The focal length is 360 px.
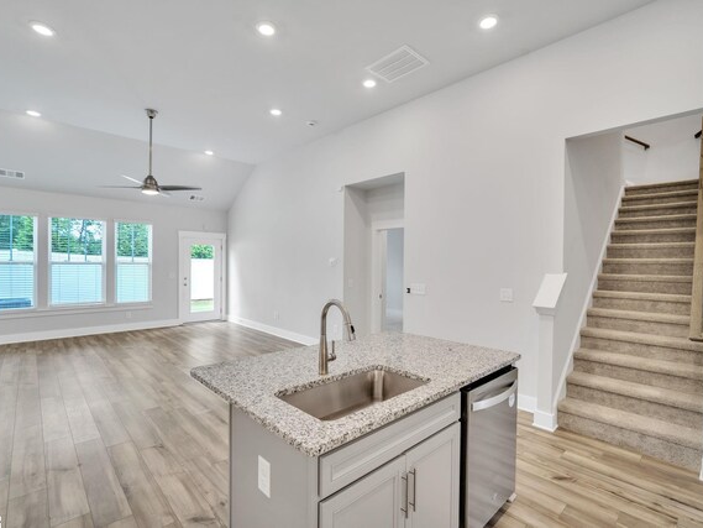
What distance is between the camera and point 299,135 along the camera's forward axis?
5837 millimetres

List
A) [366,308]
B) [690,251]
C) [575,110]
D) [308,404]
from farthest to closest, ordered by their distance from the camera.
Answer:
[366,308]
[690,251]
[575,110]
[308,404]

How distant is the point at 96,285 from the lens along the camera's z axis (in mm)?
7370

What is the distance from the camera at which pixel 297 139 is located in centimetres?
602

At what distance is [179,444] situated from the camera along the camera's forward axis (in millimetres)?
2924

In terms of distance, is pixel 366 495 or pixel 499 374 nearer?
pixel 366 495

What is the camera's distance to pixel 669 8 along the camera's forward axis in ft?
8.74

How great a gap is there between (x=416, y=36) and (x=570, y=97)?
1.48 m

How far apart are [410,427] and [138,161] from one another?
7.17m

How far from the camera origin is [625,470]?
2.47 m

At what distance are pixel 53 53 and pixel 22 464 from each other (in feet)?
12.0

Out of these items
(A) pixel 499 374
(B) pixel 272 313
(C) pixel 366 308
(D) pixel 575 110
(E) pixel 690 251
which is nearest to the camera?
(A) pixel 499 374

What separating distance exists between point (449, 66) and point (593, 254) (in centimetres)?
260

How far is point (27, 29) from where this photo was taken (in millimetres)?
3189

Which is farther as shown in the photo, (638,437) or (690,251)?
(690,251)

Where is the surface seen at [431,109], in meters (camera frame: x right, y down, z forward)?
(0.97, -1.86, 4.26)

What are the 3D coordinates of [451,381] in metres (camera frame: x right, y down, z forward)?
(0.47, 0.55, 1.64)

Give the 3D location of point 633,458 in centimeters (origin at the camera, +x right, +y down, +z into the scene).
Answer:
(212, 146, 263)

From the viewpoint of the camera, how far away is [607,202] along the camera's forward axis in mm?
4329

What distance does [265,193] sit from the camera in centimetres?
736

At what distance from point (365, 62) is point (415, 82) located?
0.71m

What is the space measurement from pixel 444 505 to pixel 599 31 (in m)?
3.79

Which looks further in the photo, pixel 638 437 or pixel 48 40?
pixel 48 40
